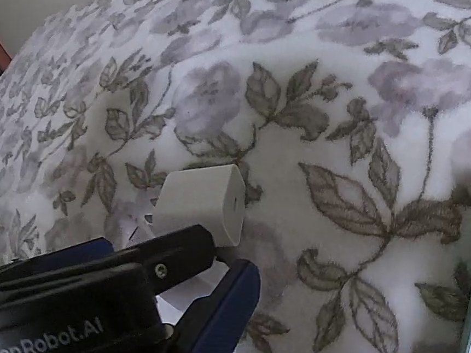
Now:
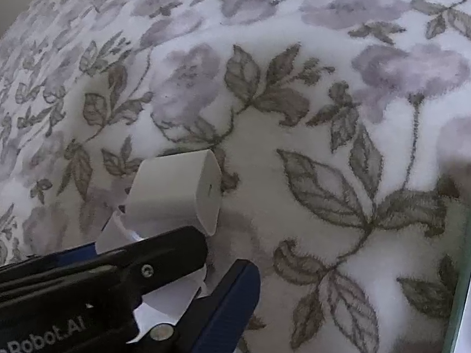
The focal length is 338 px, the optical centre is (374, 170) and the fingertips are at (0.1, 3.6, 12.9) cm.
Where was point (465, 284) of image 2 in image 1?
out of view
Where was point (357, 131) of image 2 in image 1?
[375, 145]
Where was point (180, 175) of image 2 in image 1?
[205, 187]
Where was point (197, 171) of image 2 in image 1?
[222, 185]
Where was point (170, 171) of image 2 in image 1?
[195, 184]
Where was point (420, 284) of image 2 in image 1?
[437, 289]
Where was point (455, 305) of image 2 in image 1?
[470, 308]
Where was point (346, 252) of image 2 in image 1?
[366, 259]
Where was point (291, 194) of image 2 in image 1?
[313, 205]
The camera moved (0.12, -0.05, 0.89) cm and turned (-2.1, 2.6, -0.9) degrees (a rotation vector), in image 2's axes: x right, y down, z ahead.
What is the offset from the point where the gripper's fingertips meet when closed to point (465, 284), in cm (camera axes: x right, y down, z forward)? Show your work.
In image 1: out of view, so can't triangulate
Depth: about 11.9 cm
Right of the camera: about 3.4 cm
Down from the camera: about 4.3 cm
Offset = (right, down, depth) - fingertips = (3.4, 4.3, 11.9) - (0.1, 3.6, 12.9) = (3.3, 0.7, -1.0) cm
Between the fingers? maybe
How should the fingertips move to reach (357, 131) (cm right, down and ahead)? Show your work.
In image 1: (375, 145)
Lens distortion: small
Without the rotation = (375, 145) rotated by (2.1, -2.6, 0.9) degrees = (360, 132)
Parallax in x = 360 - 357 = 3 px, too small to triangulate
Depth: about 18.0 cm
Right of the camera = (x - centre x) * depth / focal length = (357 - 374) * 18.0 / 338 = -0.9 cm
Down from the camera = (y - centre y) * depth / focal length = (131 - 170) * 18.0 / 338 = -2.1 cm
Offset = (right, down, depth) - fingertips = (-0.9, -2.1, 18.0) - (0.1, 3.6, 12.9) = (-1.0, -5.7, 5.1) cm
Between the fingers? no
